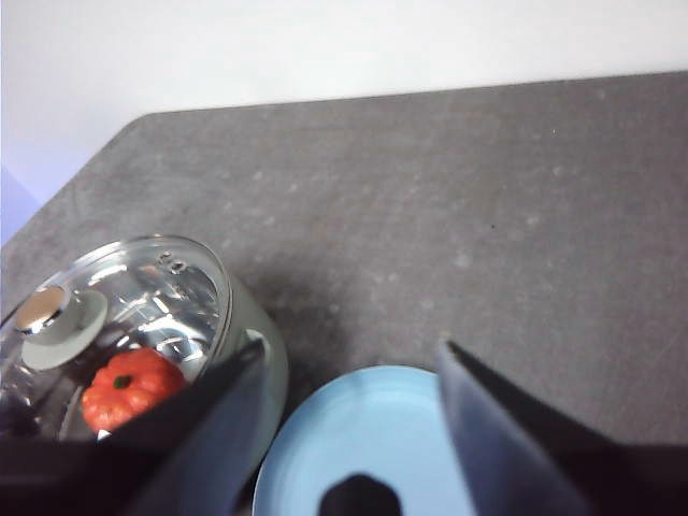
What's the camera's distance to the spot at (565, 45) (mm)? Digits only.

638

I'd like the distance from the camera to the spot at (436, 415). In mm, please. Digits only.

405

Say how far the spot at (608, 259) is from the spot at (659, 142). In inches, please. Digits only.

7.0

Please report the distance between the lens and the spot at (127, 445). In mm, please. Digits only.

66

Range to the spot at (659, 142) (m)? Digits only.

0.536

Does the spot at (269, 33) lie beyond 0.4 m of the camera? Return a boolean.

true

